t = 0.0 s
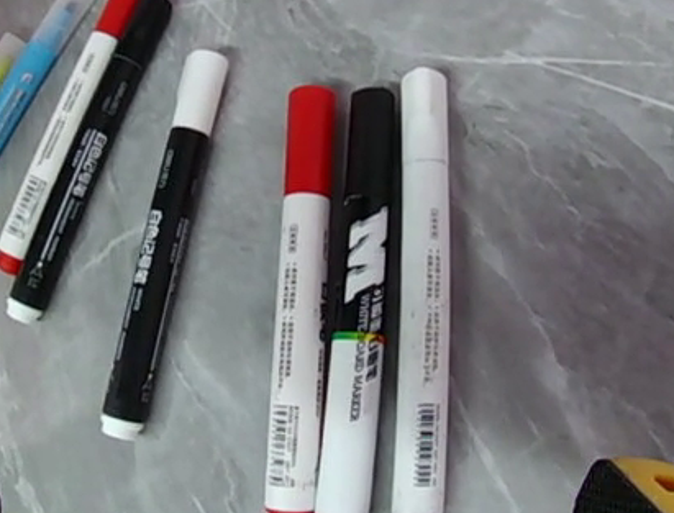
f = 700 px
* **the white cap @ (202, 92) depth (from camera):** 25 cm
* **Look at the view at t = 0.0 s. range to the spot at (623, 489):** 9 cm
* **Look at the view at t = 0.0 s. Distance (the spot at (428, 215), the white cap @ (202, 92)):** 10 cm
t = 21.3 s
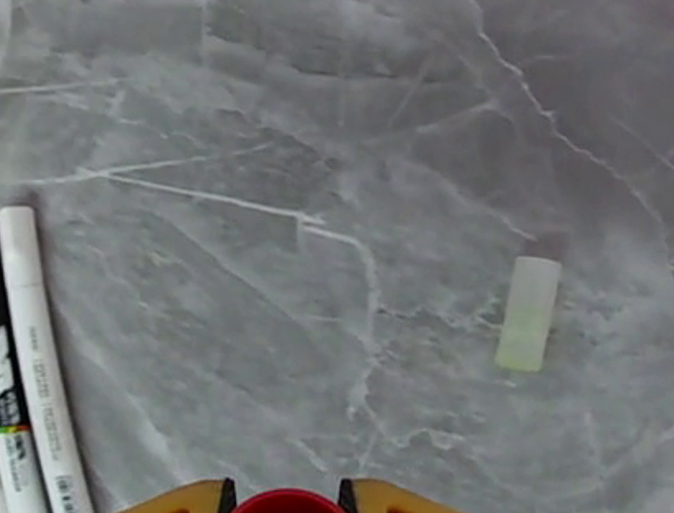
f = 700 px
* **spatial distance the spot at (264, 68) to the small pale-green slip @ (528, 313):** 13 cm
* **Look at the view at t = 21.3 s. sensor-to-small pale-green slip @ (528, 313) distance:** 22 cm
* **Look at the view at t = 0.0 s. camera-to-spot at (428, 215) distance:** 21 cm
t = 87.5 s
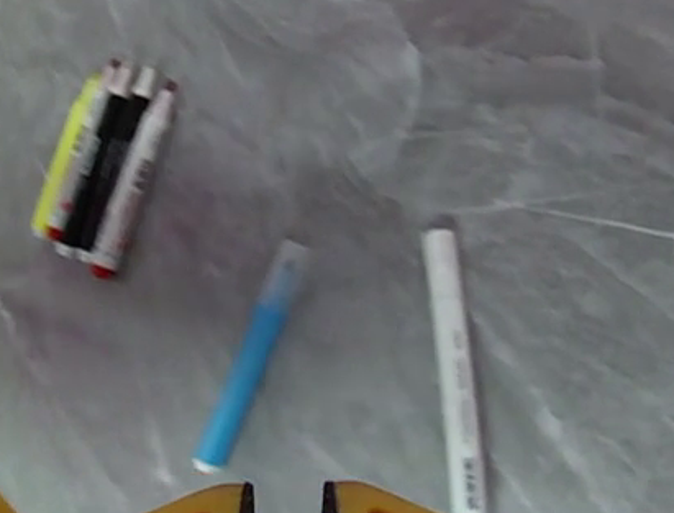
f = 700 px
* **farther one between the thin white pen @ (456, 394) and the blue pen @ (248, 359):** the blue pen
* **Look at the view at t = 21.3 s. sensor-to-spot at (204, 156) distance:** 25 cm
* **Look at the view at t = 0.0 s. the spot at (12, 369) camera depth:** 26 cm
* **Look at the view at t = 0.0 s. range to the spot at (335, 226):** 23 cm
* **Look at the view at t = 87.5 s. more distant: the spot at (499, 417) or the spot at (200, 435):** the spot at (200, 435)
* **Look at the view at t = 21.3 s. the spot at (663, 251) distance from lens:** 22 cm
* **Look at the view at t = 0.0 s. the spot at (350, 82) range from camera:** 24 cm
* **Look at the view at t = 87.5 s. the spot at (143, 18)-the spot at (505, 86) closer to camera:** the spot at (505, 86)
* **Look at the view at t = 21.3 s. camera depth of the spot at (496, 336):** 23 cm
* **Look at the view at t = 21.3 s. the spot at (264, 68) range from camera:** 24 cm
